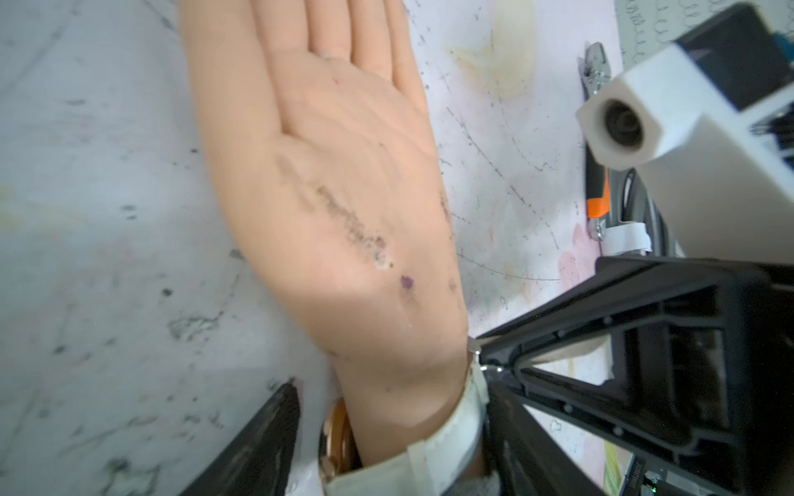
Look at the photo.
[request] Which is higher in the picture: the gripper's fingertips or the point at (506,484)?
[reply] the gripper's fingertips
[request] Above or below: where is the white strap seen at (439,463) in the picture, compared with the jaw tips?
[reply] below
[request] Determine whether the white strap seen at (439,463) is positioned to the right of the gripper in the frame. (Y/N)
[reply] Y
